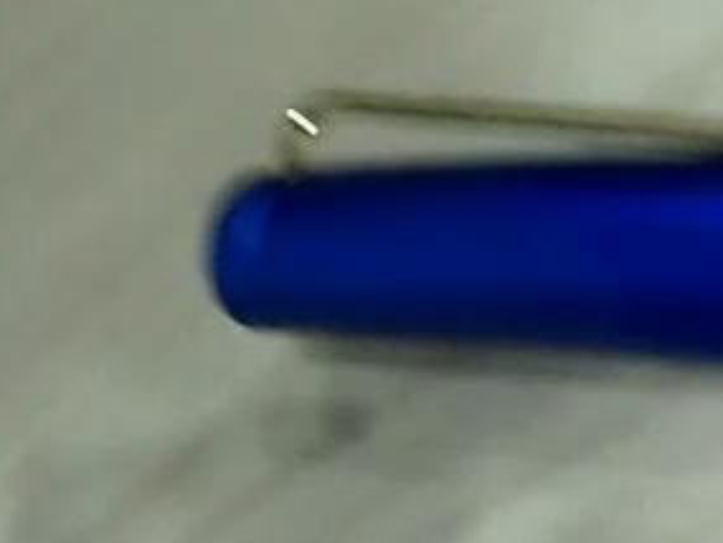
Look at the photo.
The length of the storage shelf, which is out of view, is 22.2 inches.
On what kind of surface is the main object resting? A mottled greyish surface
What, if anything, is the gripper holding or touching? No gripper is visible
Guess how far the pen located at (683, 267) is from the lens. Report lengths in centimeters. 8.3 cm
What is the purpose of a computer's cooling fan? A cooling fan moves air through the computer to carry heat away from its components.
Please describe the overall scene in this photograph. The photograph is a blurry close-up of the rounded end of a blue pen, which extends out of view to the right. A metal clip runs along its upper side and catches a bright glint of light near its bend. The background is a mottled greyish surface with a soft shadow below the pen.
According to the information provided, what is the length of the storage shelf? 22.2 inches
